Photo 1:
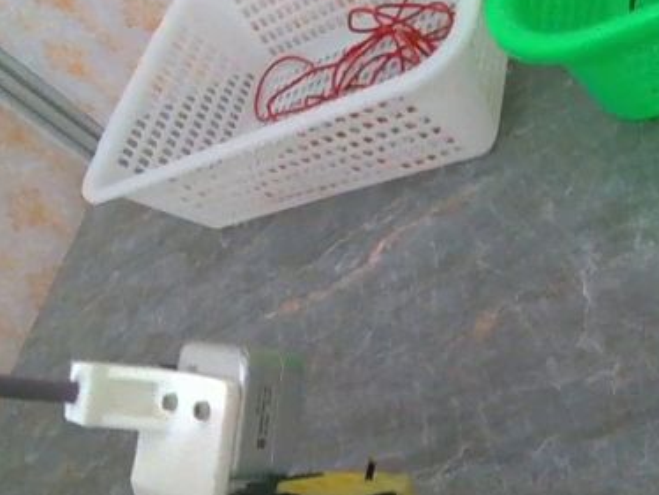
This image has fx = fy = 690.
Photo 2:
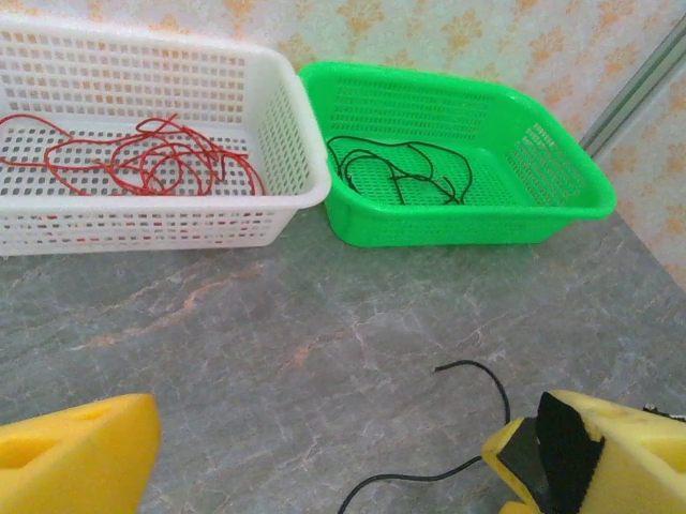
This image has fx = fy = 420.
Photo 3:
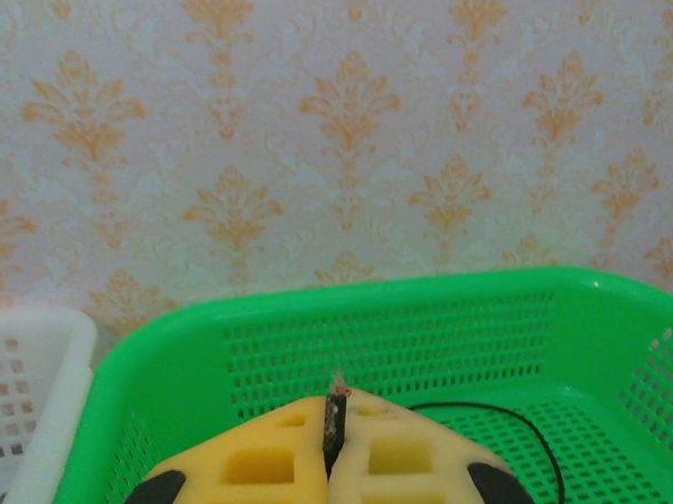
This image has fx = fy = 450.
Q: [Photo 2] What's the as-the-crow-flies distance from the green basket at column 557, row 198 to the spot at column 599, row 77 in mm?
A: 253
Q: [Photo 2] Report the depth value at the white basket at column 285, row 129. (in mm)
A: 457
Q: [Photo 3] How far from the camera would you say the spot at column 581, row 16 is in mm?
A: 264
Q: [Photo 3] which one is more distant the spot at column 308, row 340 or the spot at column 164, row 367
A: spot at column 308, row 340
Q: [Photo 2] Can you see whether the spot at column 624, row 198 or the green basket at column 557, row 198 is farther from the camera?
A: spot at column 624, row 198
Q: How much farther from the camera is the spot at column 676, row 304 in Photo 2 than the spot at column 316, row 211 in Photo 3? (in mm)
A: 278
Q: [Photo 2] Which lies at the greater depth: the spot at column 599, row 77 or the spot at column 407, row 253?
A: spot at column 599, row 77
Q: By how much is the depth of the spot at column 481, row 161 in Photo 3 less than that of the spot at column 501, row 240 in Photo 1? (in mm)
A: 112
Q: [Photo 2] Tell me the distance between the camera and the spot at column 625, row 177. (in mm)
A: 720
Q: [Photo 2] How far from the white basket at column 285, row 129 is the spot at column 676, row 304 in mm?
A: 561
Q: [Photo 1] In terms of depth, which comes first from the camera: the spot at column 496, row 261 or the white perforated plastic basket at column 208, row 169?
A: spot at column 496, row 261
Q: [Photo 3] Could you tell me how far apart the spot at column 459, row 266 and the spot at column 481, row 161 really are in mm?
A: 79
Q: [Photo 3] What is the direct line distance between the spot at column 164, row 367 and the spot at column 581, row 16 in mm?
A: 326
